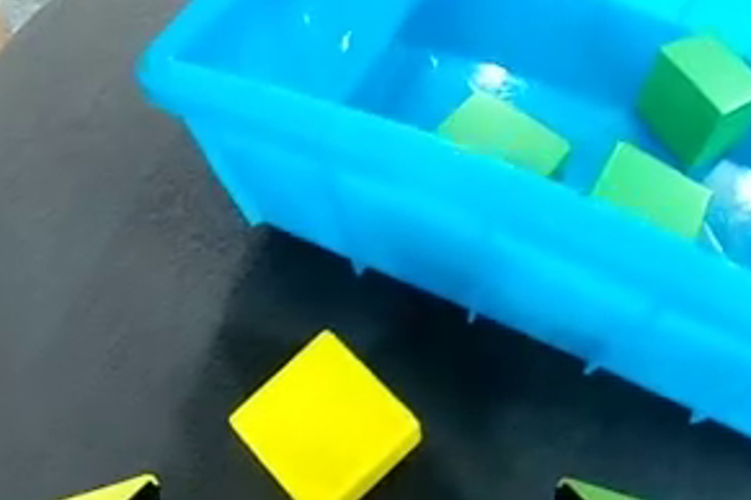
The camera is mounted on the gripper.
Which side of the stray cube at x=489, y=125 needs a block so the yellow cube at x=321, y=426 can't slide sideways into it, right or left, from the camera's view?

left

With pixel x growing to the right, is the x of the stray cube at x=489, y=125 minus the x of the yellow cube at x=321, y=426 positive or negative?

positive

